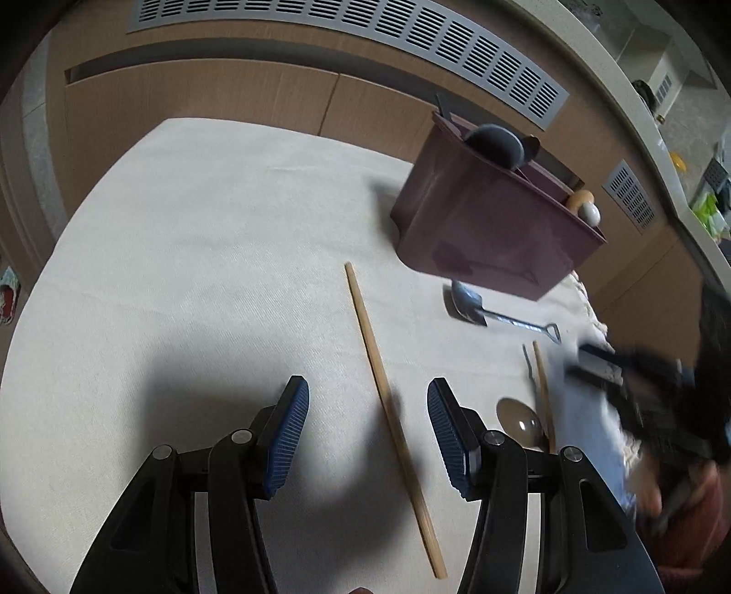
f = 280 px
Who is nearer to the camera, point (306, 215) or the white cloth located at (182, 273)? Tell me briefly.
Going with the white cloth located at (182, 273).
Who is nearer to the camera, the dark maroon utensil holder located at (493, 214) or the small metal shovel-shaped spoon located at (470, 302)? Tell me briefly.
Going with the dark maroon utensil holder.
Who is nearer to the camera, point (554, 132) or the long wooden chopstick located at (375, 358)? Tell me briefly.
Going with the long wooden chopstick located at (375, 358).
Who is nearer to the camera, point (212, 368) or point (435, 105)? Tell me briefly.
Going with point (212, 368).
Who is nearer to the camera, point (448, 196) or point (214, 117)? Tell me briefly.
Going with point (448, 196).
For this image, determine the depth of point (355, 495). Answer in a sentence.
The camera is 4.5 in from point (355, 495).
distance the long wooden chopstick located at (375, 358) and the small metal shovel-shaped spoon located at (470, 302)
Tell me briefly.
Roughly 3.7 in.
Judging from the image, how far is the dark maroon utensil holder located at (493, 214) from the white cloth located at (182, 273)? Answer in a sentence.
It comes to 8.0 in.
